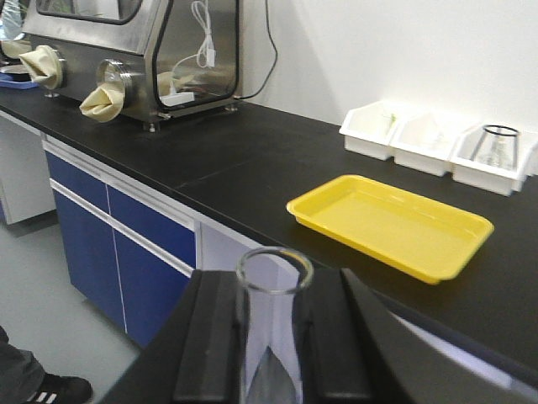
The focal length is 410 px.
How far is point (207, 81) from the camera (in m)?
1.504
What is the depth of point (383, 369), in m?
0.074
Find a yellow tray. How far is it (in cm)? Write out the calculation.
Position in the image: (424, 237)
Edge pixels: (299, 196), (471, 255)
Apparent span = sqrt((471 - 299)^2 + (255 - 196)^2) = 182 px
Physical span ≈ 34.2 cm
Depth = focal length * physical span / apparent span = 410 * 34.2 / 182 = 77.0 cm
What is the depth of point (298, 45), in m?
1.518
